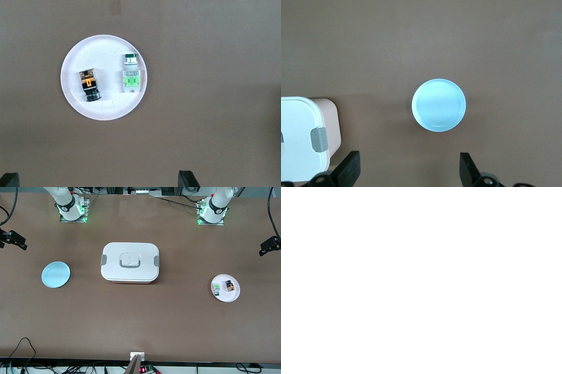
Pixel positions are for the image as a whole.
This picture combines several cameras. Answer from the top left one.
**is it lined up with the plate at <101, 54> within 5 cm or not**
Nope.

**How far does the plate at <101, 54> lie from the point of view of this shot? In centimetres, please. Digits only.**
58.4

